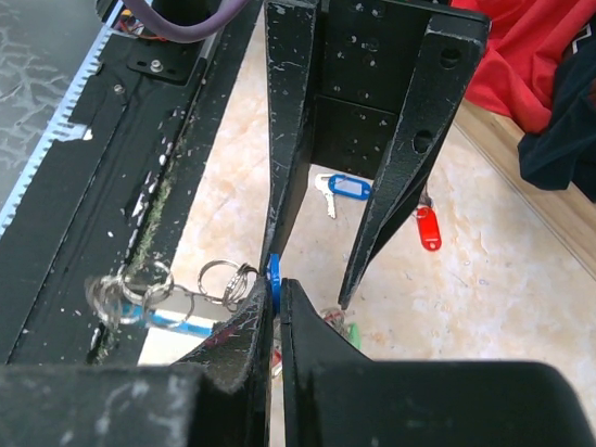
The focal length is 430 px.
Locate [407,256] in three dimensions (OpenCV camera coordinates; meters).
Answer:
(0.113, 0.034, 0.441)

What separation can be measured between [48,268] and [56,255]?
0.046 feet

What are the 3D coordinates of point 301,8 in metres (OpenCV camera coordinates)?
(0.001, -0.080, 0.159)

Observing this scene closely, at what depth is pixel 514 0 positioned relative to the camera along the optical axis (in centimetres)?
44.0

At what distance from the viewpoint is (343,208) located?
0.453 metres

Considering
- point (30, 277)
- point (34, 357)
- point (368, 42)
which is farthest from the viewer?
point (30, 277)

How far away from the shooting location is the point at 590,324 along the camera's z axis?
438 mm

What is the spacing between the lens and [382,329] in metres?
0.407

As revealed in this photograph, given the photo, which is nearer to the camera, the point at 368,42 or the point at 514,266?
the point at 368,42

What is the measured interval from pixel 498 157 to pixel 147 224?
15.48 inches

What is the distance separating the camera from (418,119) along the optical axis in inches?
6.70

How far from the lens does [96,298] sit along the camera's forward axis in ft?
1.250

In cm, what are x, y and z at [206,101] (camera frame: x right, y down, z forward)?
(-10.5, -14.0, 49.0)

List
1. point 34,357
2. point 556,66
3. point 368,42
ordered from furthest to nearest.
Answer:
point 556,66 > point 34,357 > point 368,42

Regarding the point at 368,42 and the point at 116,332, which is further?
the point at 116,332

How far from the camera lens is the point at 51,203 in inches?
15.94

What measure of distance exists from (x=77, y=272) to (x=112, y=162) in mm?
119

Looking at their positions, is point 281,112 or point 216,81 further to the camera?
point 216,81

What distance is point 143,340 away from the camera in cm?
37.8

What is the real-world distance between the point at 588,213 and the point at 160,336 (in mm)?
436

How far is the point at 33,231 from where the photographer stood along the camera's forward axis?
0.391 meters

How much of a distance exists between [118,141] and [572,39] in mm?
482

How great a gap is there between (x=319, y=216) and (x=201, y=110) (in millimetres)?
184
